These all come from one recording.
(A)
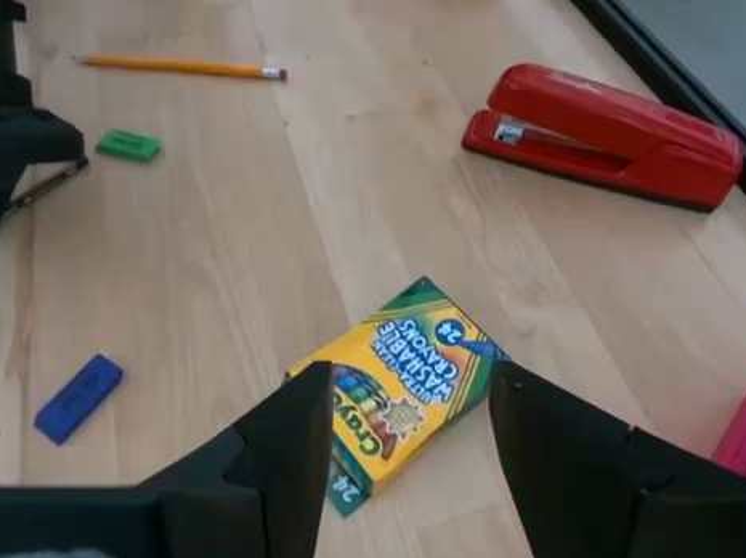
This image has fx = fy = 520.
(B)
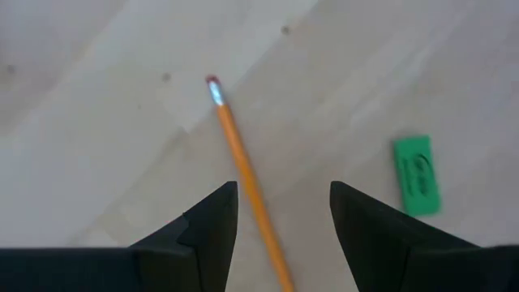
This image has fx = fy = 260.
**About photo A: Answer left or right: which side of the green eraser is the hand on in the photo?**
right

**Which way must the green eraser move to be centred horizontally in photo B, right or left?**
left

